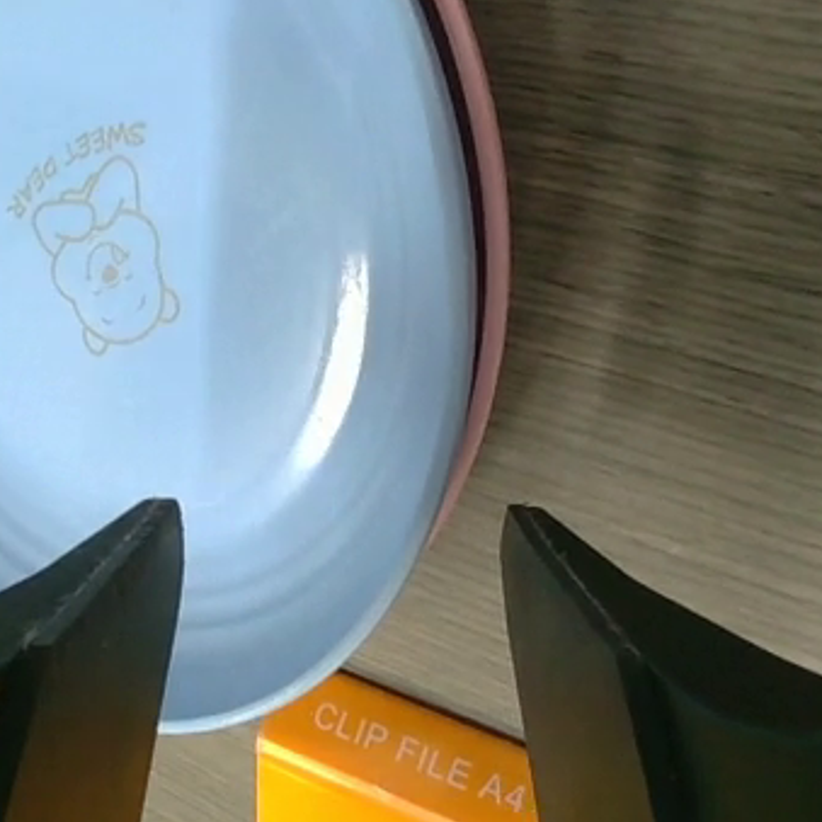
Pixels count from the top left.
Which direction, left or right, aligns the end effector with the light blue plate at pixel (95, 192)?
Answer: Left.
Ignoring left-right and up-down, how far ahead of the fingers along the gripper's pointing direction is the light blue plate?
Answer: 7.8 centimetres.
